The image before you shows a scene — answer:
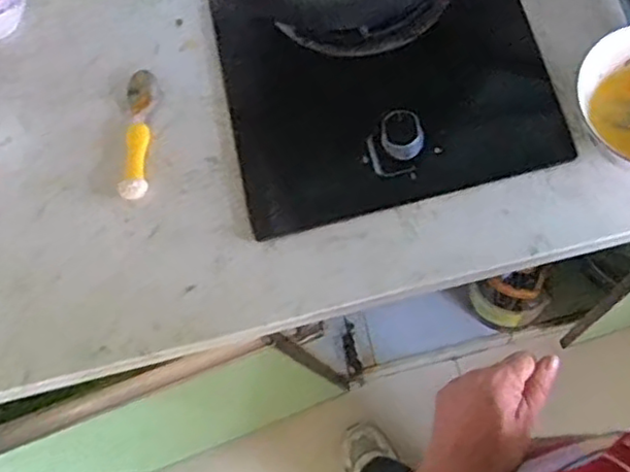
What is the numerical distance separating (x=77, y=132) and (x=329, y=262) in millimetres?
296

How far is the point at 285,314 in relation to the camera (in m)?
0.644

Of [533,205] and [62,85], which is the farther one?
[62,85]

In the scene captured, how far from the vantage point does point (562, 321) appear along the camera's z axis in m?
1.237

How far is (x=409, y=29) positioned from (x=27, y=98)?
0.404 m

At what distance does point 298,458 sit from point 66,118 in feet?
2.801

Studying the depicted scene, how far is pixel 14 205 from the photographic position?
0.724 m

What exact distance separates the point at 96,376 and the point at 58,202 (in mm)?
180

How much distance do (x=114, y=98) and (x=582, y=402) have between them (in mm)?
1011

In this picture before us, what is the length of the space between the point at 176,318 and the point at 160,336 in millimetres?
21

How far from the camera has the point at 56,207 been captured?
71.3 centimetres

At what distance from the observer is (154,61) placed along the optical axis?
0.728 m

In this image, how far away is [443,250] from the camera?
62.6 cm

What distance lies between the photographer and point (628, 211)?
0.605 meters

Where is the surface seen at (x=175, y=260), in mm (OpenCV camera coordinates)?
(-127, 22, 673)

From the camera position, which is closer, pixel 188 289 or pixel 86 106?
pixel 188 289

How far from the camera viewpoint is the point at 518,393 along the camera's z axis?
44.0 centimetres

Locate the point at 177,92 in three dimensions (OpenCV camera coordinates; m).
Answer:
(-0.135, -0.149, 0.716)

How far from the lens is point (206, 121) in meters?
0.703

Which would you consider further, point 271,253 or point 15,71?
point 15,71

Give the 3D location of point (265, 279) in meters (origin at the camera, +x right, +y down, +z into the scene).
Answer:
(-0.042, 0.041, 0.654)
